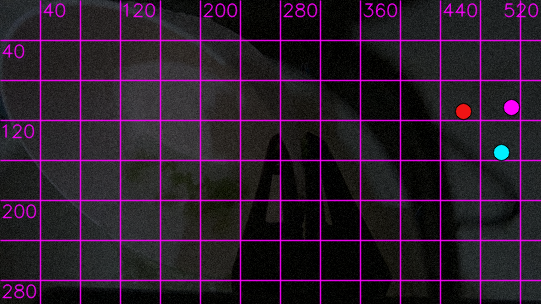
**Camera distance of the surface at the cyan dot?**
Approx. 0.306 m.

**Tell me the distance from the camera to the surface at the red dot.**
Approx. 0.328 m.

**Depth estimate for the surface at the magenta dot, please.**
Approx. 0.323 m.

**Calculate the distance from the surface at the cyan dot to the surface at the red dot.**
Approx. 0.061 m.

